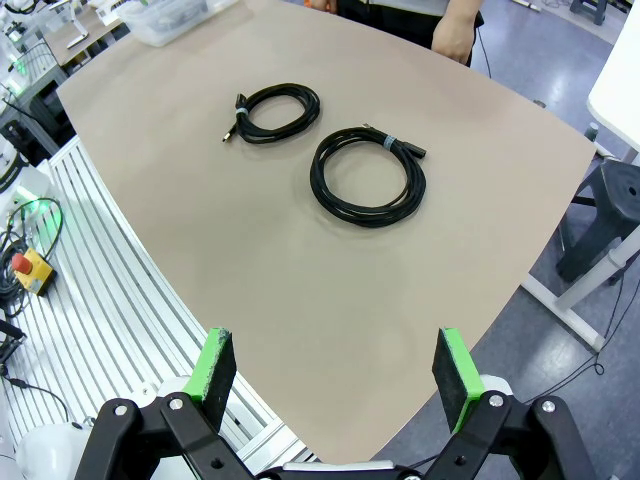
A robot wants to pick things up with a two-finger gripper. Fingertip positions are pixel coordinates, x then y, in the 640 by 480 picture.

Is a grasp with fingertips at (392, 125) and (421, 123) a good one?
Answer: No

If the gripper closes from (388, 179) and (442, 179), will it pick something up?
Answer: Yes

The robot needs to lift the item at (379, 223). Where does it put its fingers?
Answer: [[398, 178], [431, 177]]

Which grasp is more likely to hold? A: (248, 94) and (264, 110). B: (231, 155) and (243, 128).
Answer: A

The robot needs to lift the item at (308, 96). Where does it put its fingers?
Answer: [[223, 131], [256, 120]]

